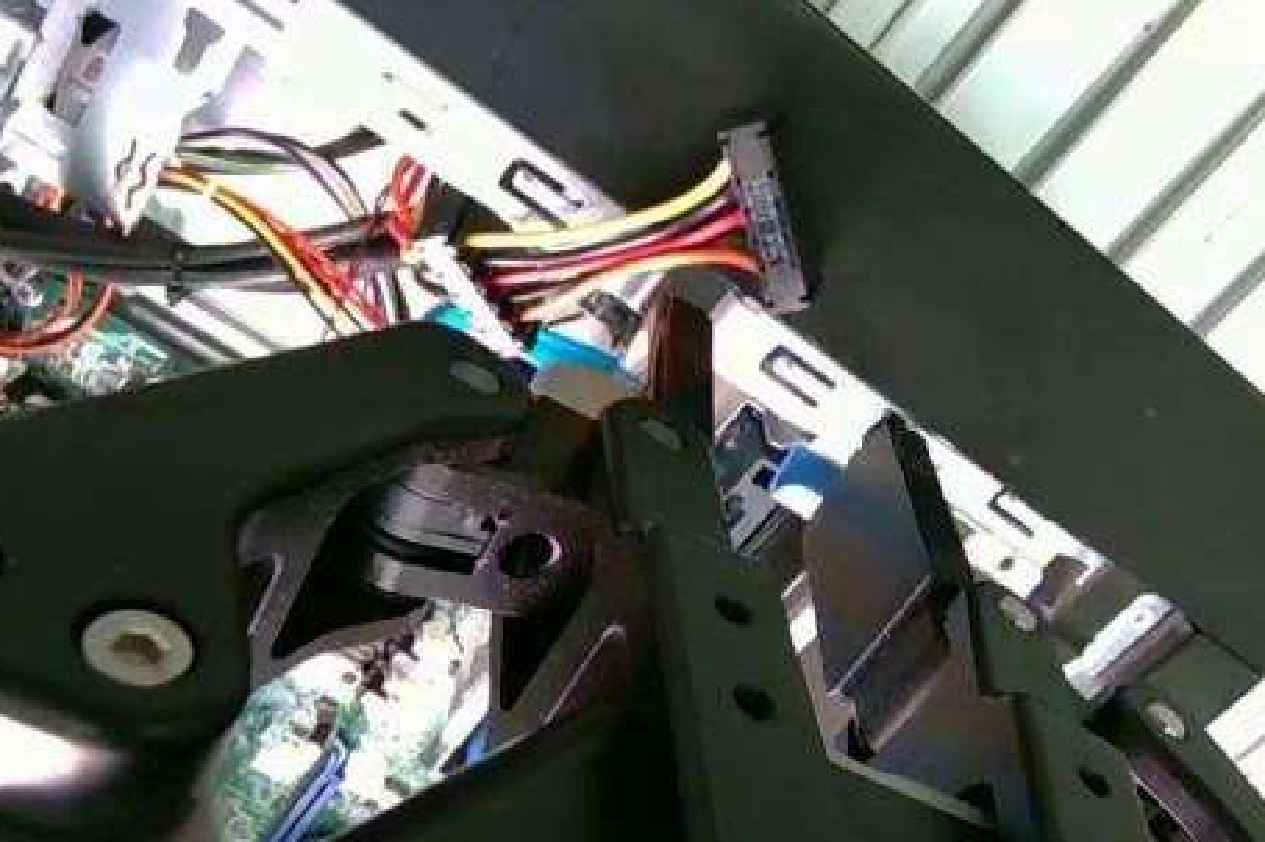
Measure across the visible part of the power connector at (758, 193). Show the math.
Real size ≈ 2.4 cm
Opposite edges: (741, 125), (790, 313)
Size in the image = √((790 − 741)² + (313 − 125)²) = 194 px
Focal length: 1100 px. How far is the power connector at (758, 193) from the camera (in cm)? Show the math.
Distance = focal length × real size ÷ size in the image = 1100 × 2.4 ÷ 194 = 13.6 cm
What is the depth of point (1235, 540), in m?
0.18
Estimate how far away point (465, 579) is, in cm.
10.7
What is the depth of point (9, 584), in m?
0.07
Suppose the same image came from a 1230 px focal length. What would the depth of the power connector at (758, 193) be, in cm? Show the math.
Distance = focal length × real size ÷ size in the image = 1230 × 2.4 ÷ 194 = 15.2 cm
